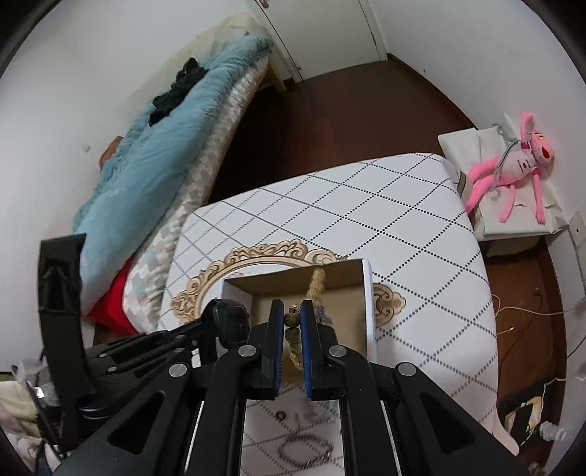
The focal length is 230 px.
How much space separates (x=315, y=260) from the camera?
0.315m

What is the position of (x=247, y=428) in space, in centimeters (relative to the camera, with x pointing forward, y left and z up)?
(23.5, 6.1, -24.8)

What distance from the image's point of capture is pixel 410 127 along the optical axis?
3.069ft

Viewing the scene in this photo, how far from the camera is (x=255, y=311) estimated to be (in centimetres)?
31.4

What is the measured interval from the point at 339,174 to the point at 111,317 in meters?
0.660

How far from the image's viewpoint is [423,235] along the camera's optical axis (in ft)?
0.856

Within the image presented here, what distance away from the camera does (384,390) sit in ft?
0.205

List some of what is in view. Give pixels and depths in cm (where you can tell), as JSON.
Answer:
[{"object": "blue duvet", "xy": [153, 153], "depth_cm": 51.0}, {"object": "box", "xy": [368, 299], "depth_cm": 19.2}, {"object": "pink plush toy", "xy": [513, 168]}, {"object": "silver chain bracelet", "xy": [303, 452]}, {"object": "wooden bead bracelet", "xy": [316, 282]}]

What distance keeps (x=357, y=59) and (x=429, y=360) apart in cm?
227.7

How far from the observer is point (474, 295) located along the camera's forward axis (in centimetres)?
19.8

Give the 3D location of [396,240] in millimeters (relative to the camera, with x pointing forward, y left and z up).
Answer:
(276, -139, 11)

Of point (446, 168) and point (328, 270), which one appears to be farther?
point (446, 168)

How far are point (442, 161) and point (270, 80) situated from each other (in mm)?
2043

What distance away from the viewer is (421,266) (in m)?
0.247

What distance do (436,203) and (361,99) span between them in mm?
1338

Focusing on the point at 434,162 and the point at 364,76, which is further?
the point at 364,76

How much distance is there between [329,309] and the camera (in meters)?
0.271

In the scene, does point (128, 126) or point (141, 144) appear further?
point (128, 126)
